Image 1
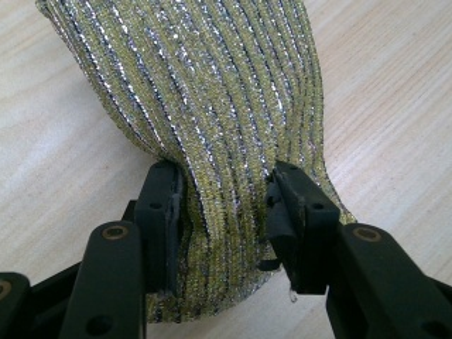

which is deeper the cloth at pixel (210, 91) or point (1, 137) point (1, 137)
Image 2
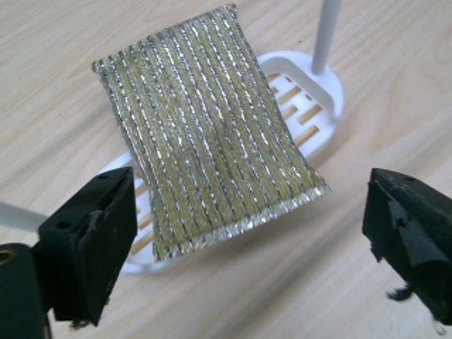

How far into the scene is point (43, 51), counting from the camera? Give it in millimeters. 246
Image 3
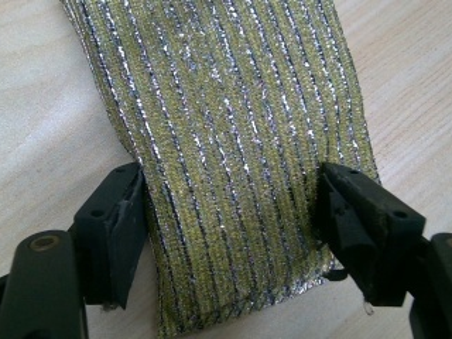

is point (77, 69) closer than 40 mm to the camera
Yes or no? No
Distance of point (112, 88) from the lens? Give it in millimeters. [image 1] 82
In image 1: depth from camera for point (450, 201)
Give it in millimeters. 150
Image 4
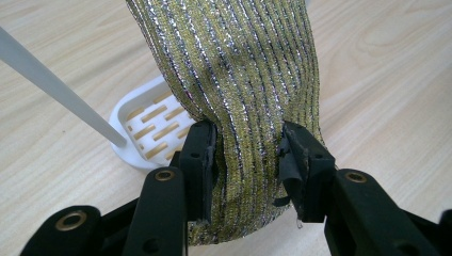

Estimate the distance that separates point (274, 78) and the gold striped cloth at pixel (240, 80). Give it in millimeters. 16
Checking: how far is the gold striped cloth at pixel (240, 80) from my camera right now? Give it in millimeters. 92
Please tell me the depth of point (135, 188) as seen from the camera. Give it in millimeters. 175
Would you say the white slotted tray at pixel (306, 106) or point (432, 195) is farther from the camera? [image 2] white slotted tray at pixel (306, 106)
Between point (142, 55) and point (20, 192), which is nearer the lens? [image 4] point (20, 192)
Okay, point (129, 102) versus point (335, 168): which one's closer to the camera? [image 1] point (129, 102)
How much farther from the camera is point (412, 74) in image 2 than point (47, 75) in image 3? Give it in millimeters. 96
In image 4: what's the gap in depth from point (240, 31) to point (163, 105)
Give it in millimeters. 95
